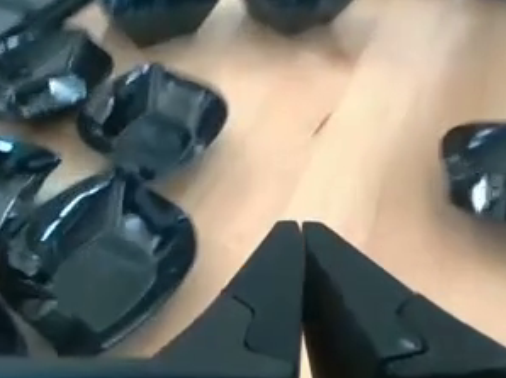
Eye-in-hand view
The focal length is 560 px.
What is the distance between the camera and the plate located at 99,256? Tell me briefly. Looks like 264 millimetres.
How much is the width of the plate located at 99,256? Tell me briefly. 84 millimetres wide.
